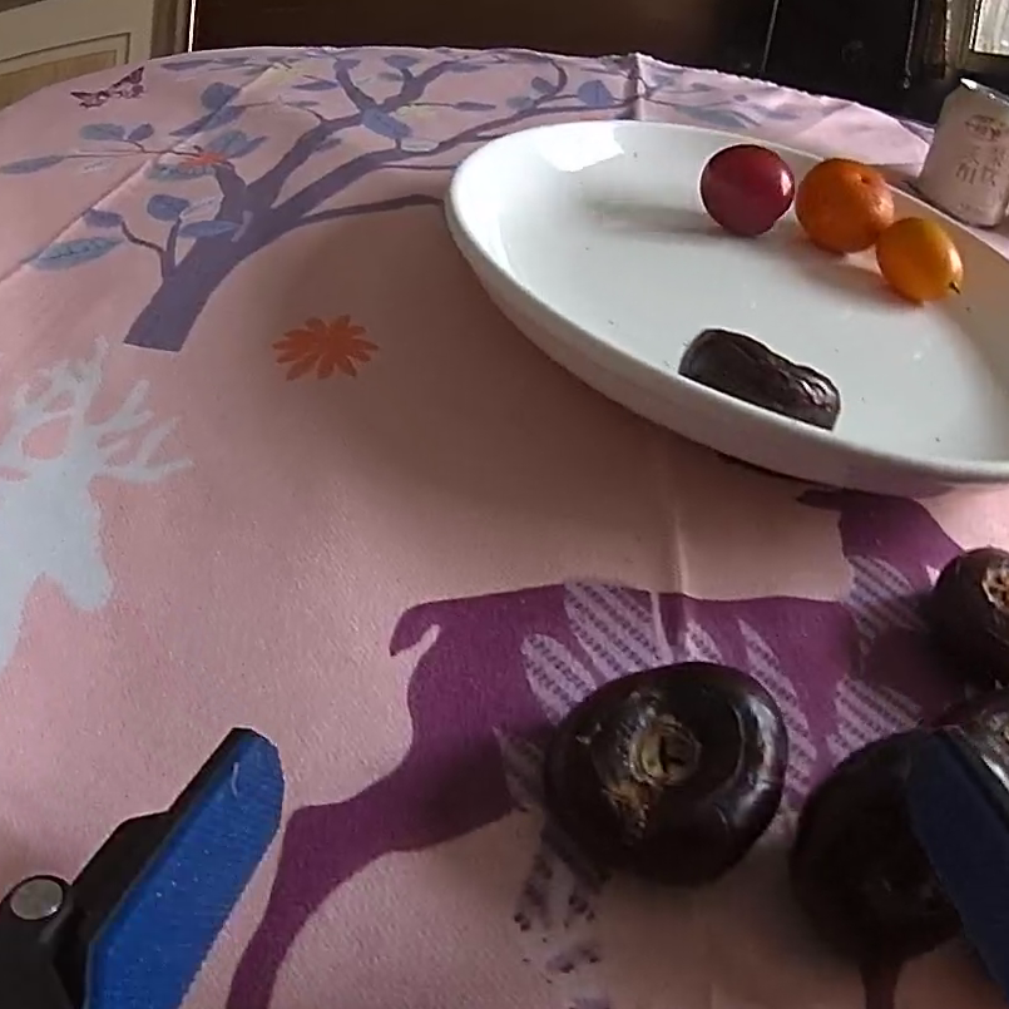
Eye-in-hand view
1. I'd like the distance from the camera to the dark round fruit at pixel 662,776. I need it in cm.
Around 13.1 centimeters.
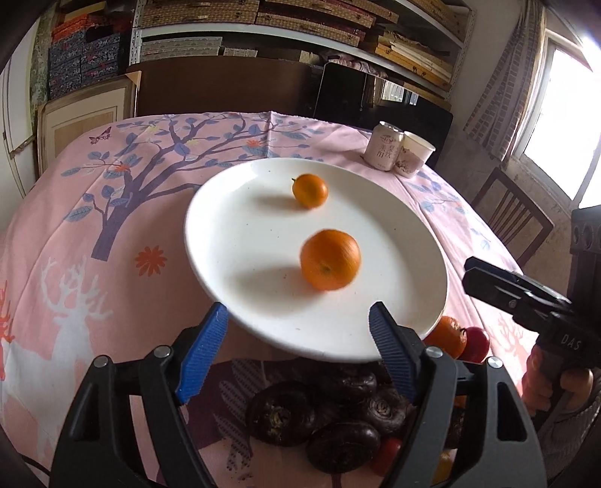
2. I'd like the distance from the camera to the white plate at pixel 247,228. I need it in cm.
Around 22.0 centimeters.
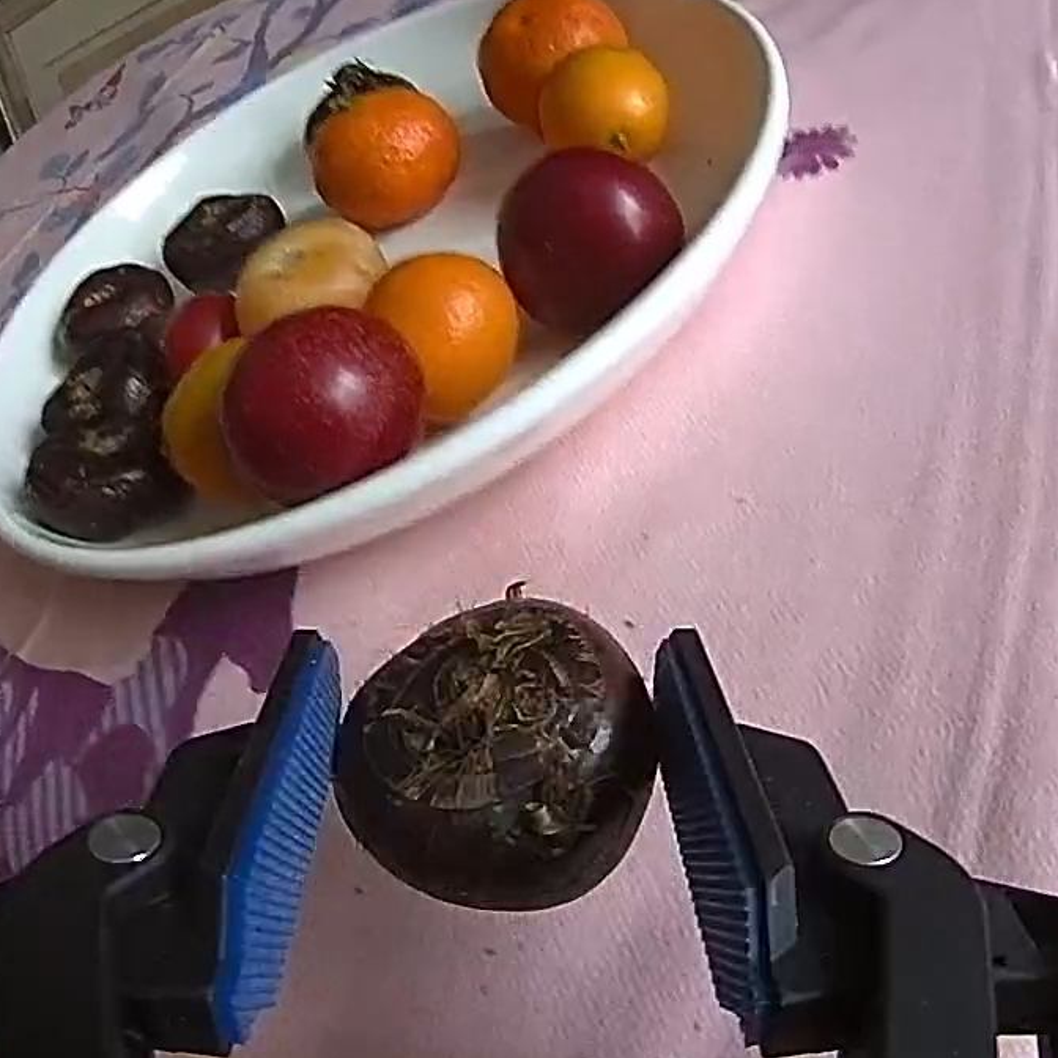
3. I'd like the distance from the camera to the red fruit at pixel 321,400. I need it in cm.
Around 16.7 centimeters.
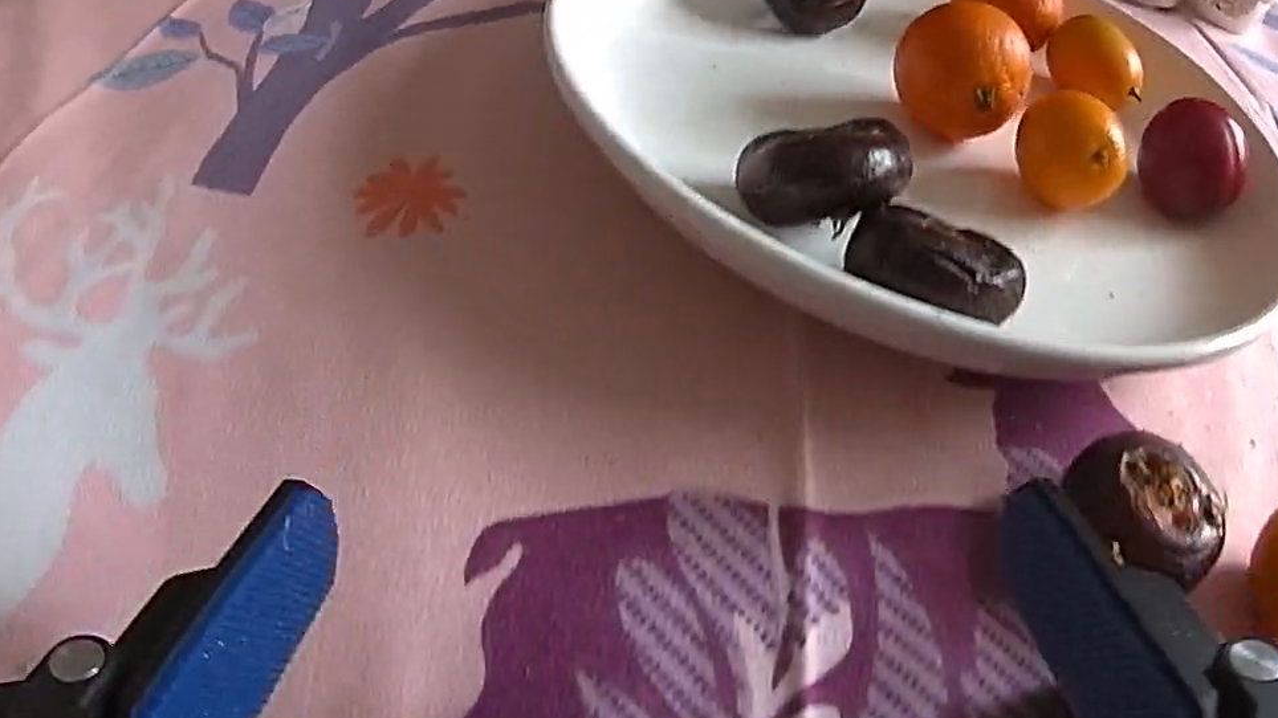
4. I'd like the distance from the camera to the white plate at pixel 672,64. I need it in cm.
Around 26.2 centimeters.
